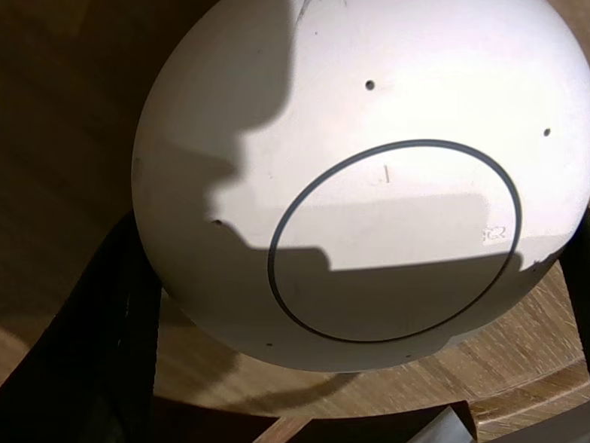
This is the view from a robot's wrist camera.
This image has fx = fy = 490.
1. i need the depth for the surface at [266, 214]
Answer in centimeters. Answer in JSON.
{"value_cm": 7.8}
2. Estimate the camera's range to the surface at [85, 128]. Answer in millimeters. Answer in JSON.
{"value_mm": 139}
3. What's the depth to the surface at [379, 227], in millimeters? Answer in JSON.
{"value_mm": 81}
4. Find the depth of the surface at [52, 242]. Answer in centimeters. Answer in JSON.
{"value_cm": 15.1}
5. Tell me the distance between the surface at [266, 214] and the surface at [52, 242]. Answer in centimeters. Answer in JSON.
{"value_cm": 10.2}
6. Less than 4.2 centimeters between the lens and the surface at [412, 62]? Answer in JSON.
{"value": false}
